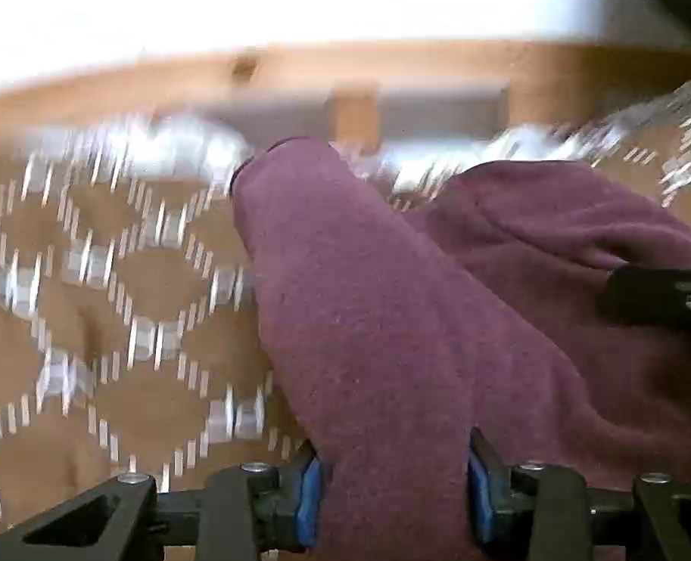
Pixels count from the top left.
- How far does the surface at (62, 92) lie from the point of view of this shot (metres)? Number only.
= 0.480
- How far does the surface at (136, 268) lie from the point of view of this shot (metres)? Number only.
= 0.372
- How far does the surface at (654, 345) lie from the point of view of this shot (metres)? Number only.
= 0.154
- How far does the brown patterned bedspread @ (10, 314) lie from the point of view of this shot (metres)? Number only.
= 0.292
